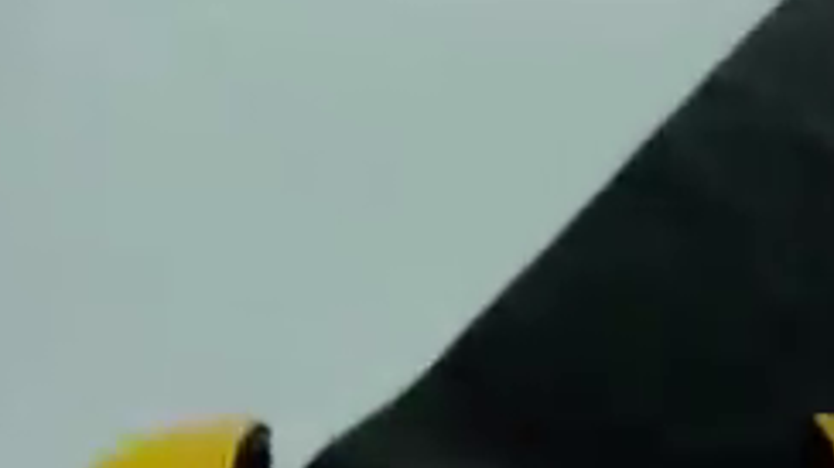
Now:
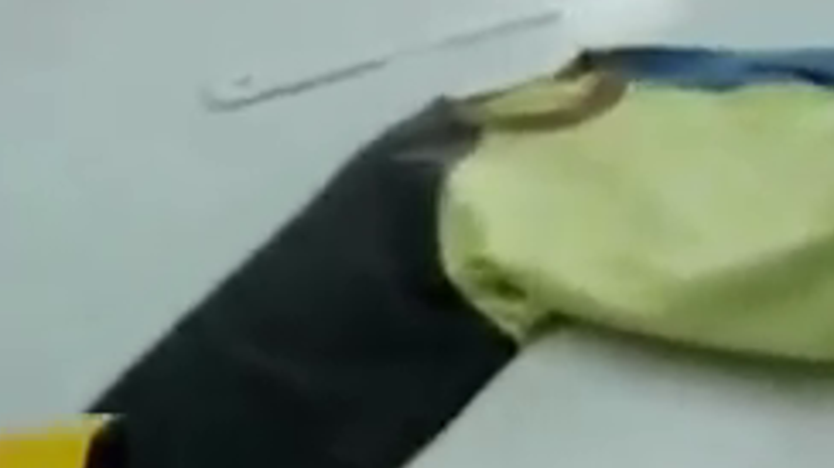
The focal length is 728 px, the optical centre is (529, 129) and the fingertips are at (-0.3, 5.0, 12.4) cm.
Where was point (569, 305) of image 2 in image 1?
out of view
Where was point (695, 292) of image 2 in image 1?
out of view
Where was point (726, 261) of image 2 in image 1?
out of view
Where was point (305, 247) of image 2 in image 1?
out of view
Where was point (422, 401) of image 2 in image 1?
out of view
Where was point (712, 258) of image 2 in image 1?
out of view
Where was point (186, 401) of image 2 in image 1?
[747, 176]
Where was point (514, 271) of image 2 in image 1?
out of view
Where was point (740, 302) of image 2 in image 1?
out of view
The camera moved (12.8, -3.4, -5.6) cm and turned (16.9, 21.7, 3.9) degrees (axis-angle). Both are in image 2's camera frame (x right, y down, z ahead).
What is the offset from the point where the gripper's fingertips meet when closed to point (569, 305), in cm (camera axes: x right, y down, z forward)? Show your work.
In image 1: out of view, so can't triangulate
Depth ≈ 29.7 cm
Right of the camera ≈ 1.6 cm
Down from the camera ≈ 7.4 cm
From the fingertips = (right, down, depth) − fingertips = (1.6, 7.4, 29.7) − (-0.3, 5.0, 12.4) = (1.9, 2.4, 17.3) cm
Would the fingertips close on that exact spot? no
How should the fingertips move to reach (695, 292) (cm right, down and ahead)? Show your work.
In image 1: out of view, so can't triangulate
Depth ≈ 28.0 cm
Right of the camera ≈ 6.6 cm
Down from the camera ≈ 6.5 cm
From the fingertips = (right, down, depth) − fingertips = (6.6, 6.5, 28.0) − (-0.3, 5.0, 12.4) = (6.9, 1.5, 15.6) cm
Would the fingertips close on that exact spot? no
